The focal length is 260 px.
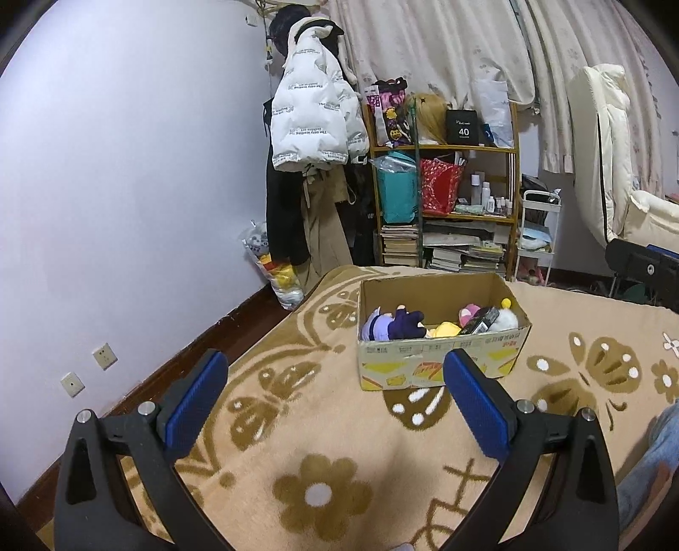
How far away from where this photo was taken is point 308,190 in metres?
1.139

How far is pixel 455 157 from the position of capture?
3.225 feet

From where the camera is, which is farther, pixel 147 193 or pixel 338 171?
pixel 338 171

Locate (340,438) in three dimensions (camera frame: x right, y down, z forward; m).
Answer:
(0.006, 0.215, 0.301)

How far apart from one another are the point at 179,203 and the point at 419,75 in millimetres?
1314

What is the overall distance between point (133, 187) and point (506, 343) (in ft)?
3.955

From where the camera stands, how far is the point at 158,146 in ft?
2.617

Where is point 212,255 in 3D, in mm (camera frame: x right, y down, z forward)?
(-582, -101, 1145)

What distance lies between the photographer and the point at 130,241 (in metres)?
0.784

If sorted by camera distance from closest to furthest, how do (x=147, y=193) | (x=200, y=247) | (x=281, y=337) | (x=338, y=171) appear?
(x=281, y=337)
(x=147, y=193)
(x=200, y=247)
(x=338, y=171)

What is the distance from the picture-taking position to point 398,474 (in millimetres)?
242

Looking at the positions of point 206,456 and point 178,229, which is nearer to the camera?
point 206,456

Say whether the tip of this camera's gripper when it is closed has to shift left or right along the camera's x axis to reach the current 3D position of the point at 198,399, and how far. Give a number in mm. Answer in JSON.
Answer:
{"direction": "left", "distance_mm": 47}

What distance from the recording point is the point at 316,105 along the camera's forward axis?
0.834 m

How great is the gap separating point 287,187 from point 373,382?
3.178ft

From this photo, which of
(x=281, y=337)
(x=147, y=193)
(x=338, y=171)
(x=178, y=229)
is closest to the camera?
(x=281, y=337)

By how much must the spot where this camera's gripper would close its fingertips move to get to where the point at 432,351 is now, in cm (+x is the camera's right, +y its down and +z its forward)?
(12.2, 5.9, 17.6)

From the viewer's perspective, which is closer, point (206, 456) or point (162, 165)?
point (206, 456)

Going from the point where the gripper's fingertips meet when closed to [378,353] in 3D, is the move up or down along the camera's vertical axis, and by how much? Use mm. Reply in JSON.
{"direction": "down", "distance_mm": 61}

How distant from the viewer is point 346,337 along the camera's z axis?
0.487 m

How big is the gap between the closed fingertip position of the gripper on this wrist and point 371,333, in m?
0.225

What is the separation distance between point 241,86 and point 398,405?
153.6cm

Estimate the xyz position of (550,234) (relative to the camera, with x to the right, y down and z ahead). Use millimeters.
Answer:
(1069, -209, 964)

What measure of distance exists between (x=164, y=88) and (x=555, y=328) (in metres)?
1.547

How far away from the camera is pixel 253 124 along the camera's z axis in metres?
1.202

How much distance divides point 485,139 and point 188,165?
1334 millimetres

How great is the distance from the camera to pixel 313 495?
226 millimetres
